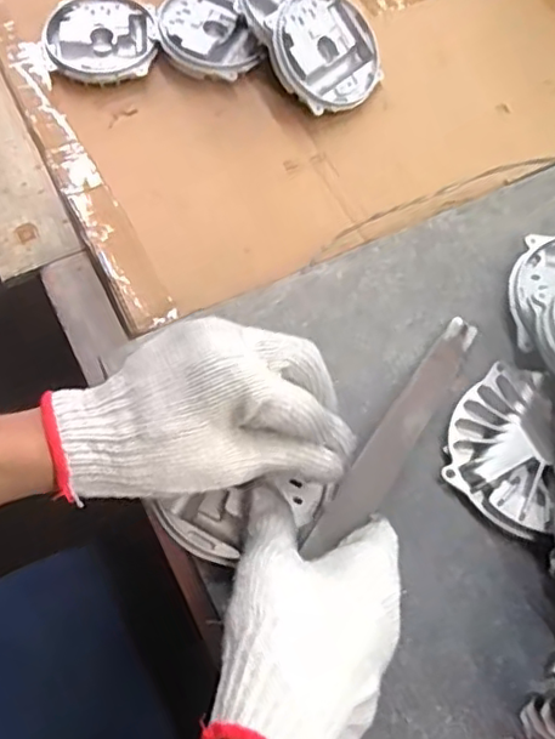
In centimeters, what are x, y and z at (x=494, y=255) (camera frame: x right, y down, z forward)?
(15.5, -8.2, 53.0)

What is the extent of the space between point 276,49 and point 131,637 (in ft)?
1.696

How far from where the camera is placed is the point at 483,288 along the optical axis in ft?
1.703

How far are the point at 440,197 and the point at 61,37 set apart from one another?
0.387 meters

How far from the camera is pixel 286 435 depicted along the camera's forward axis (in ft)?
1.205

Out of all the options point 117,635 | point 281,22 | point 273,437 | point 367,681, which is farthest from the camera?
point 281,22

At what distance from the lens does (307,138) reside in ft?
2.130

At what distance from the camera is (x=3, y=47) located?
0.666 metres

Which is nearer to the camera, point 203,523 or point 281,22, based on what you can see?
point 203,523

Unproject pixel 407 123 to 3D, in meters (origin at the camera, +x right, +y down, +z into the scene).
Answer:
(0.118, -0.229, 0.675)

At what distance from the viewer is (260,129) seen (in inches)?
25.60

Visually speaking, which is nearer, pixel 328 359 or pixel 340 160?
pixel 328 359

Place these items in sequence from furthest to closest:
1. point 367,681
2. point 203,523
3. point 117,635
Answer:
point 117,635 → point 203,523 → point 367,681

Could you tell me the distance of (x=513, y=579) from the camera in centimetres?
43.2

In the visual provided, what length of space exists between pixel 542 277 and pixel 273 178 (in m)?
0.245

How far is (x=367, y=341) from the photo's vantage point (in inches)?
19.25

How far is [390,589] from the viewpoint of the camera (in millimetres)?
353

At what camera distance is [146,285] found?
559 millimetres

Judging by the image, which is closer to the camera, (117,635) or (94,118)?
(117,635)

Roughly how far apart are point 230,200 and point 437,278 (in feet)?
0.658

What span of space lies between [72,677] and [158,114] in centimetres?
49.3

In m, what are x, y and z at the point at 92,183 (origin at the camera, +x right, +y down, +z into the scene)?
(-0.166, -0.166, 0.614)

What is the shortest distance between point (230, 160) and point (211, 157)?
0.056ft
